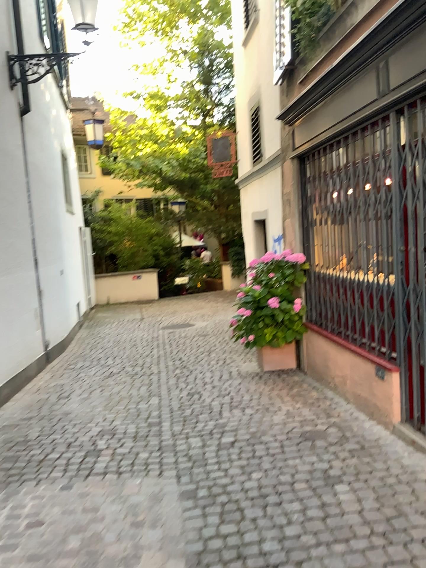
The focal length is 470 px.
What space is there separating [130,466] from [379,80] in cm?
296

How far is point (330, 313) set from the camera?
4.32 m

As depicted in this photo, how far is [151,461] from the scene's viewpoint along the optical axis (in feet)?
10.4

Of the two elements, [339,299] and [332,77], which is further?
[339,299]

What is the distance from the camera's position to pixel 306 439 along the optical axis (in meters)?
3.32

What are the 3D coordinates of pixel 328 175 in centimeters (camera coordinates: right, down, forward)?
(100, -88, 407)

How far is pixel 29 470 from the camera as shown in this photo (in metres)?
3.13

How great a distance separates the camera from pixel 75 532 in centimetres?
237

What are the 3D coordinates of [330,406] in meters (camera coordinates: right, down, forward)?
(0.99, 1.07, 3.94)

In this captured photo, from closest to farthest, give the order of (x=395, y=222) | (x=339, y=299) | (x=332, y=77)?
(x=395, y=222), (x=332, y=77), (x=339, y=299)

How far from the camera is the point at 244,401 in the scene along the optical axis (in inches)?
169

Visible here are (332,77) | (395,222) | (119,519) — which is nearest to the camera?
(119,519)

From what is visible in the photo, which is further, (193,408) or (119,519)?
(193,408)

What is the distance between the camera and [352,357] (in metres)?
3.83

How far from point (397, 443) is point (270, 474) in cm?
89

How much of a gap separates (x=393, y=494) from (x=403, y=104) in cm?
224

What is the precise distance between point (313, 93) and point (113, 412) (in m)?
3.23

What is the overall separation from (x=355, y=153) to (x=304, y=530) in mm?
2575

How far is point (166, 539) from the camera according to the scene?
2.29 metres

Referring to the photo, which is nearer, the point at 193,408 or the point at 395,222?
the point at 395,222

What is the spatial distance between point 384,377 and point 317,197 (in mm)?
1829

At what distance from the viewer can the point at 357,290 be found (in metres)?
3.71

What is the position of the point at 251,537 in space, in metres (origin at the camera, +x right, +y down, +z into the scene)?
(0.18, 1.23, 2.25)
